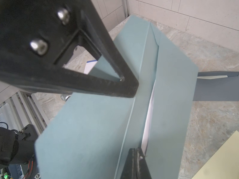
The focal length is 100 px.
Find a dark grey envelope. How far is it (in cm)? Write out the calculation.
Pixel: (220, 88)
Opposite edges: (223, 101), (223, 71)
Size in the image = 101 - 71 = 30 px
Real size ~ 11.2 cm
Depth = focal length * real size / size in the image = 100 * 11.2 / 30 = 37.3 cm
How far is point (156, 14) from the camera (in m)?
0.550
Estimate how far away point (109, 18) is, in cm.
61.4
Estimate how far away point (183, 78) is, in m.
0.144
